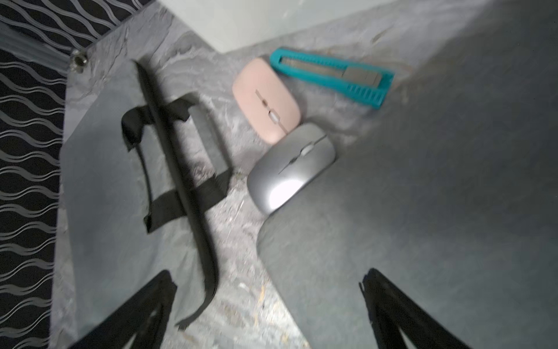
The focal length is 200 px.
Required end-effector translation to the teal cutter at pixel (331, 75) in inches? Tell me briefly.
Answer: 2.3 inches right, 3.2 inches up and 6.2 inches forward, gripper frame.
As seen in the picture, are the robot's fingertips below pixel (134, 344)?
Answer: No.
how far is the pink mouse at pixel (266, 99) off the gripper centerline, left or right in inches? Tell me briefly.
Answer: Maybe 0.4 inches left.
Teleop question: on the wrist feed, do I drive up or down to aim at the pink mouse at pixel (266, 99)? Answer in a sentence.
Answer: The gripper should go up.
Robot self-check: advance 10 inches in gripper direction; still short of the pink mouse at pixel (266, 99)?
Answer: no
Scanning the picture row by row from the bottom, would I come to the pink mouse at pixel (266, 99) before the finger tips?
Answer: No.
